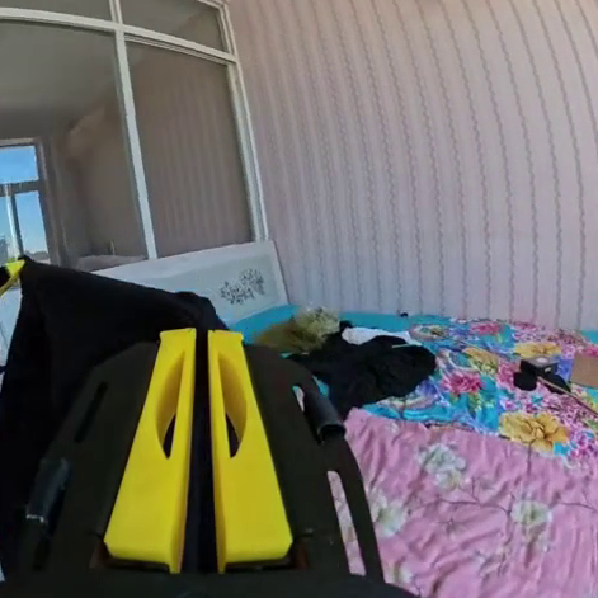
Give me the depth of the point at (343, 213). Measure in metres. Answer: Estimated at 3.41 m.
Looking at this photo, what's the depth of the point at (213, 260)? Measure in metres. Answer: 3.17 m.
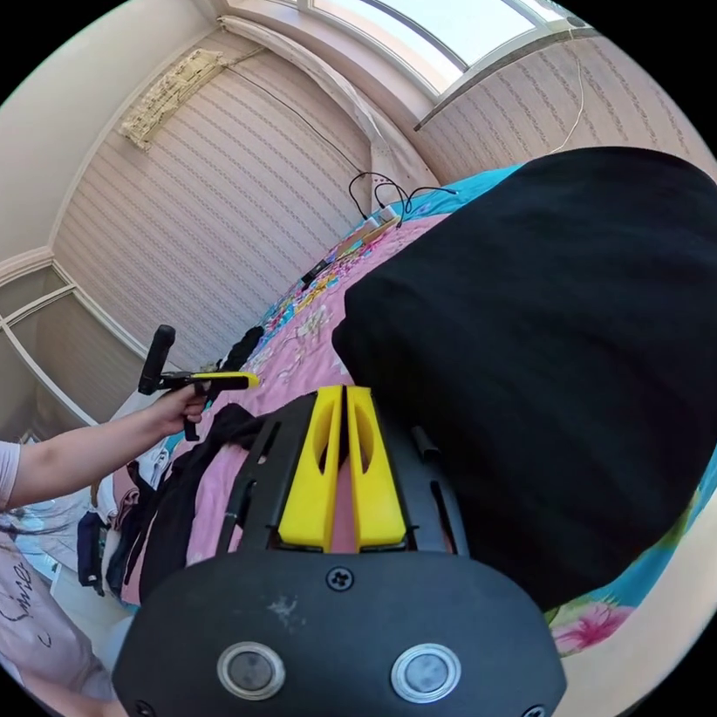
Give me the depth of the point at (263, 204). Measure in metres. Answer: Estimated at 2.37 m.
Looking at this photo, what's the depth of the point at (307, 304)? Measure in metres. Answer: 1.34 m.
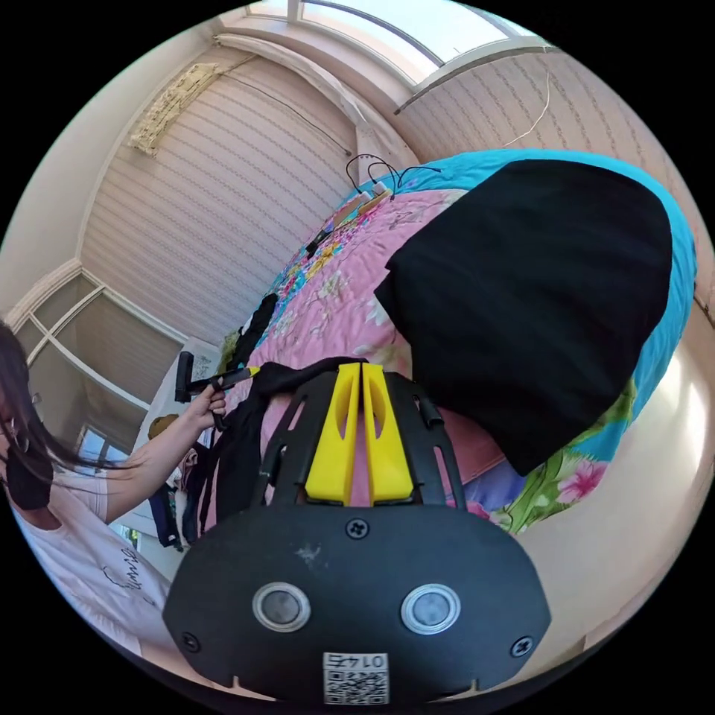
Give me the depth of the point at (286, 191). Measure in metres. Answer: Estimated at 1.98 m.
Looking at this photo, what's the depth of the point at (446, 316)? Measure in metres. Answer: 0.22 m.
